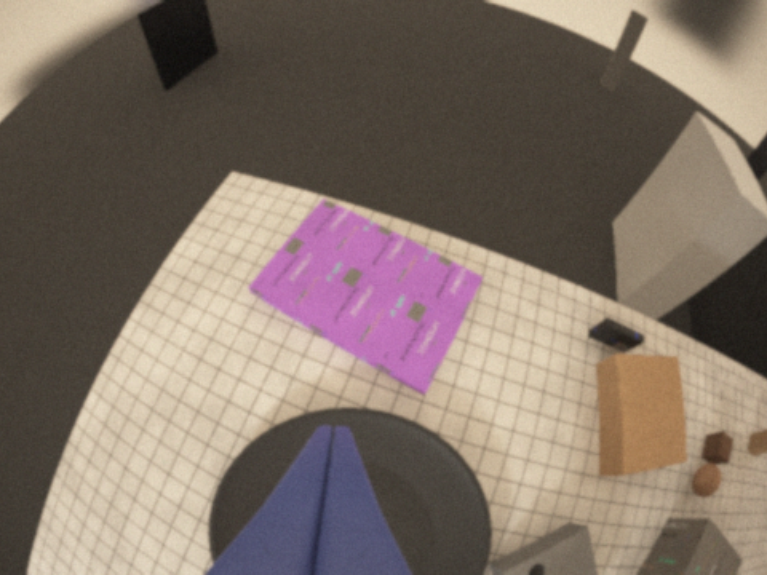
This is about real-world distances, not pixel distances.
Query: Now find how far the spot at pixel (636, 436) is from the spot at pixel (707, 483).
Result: about 16 centimeters
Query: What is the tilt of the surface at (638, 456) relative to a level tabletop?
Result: about 0 deg
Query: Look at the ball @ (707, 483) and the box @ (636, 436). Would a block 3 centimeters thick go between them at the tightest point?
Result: yes
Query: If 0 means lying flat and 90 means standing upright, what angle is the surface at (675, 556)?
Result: about 90 deg
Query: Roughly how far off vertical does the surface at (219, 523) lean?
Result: about 63 deg
